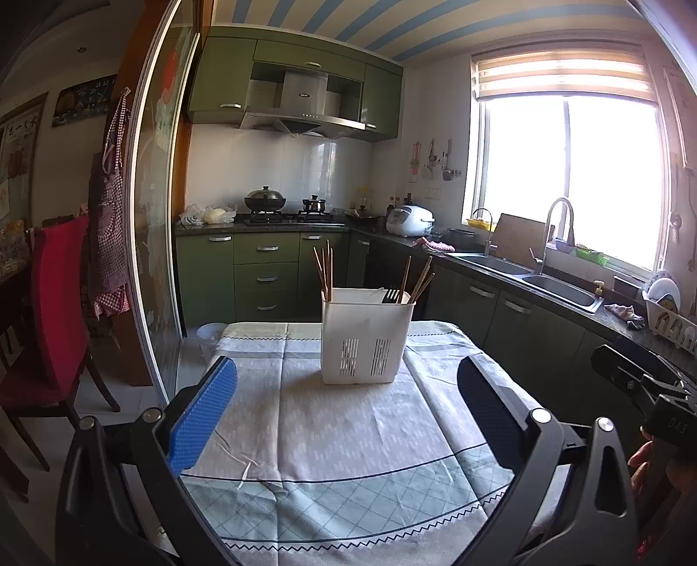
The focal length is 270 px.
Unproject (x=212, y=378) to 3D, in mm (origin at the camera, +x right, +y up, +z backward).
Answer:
(-53, -37, -92)

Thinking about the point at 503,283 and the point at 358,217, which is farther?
the point at 358,217

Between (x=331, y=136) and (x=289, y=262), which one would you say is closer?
(x=289, y=262)

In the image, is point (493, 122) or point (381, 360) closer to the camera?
point (381, 360)

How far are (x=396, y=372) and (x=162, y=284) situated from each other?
1.288m

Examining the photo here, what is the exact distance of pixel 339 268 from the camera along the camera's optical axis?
2.065 meters

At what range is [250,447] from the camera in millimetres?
291

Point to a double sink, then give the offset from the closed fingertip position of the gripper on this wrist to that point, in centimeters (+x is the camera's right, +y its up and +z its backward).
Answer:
[545, 279], offset (99.6, 6.4, -94.5)

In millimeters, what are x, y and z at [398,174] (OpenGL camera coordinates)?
(462, 976, -2192)

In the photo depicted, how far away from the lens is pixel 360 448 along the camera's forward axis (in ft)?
1.028

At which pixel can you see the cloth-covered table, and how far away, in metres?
(349,440), 0.325 metres

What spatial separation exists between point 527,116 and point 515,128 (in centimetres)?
13.3

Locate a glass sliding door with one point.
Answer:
(153, 218)

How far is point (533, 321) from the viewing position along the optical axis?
2.648 ft

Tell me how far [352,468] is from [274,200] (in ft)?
6.098

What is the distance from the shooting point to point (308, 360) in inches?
19.76

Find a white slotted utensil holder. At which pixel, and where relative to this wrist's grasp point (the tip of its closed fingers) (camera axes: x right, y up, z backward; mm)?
(366, 340), offset (32, -51, -283)

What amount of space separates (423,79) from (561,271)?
1.925 meters

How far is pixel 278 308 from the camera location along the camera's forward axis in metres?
1.964

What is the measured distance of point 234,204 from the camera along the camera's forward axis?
6.602 feet

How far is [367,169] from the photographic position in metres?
2.498

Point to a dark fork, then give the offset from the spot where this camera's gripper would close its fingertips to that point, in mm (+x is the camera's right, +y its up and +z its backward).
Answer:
(391, 295), offset (77, 17, -324)
